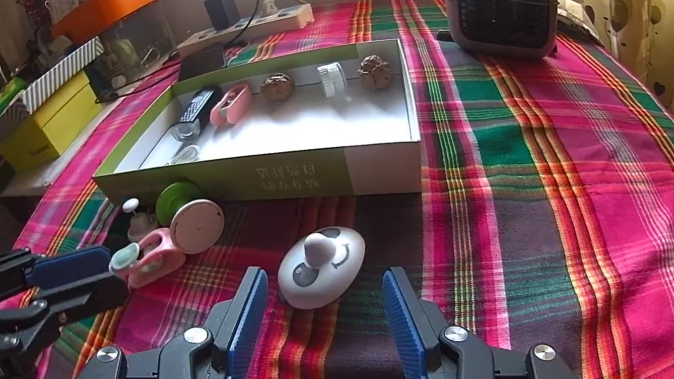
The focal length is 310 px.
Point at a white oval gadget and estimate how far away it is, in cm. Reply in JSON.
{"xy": [323, 262], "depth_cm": 12.5}
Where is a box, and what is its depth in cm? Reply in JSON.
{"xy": [272, 160], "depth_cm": 15.8}
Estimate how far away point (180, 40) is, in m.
0.622
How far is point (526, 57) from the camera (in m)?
0.240
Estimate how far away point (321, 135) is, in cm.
21.8
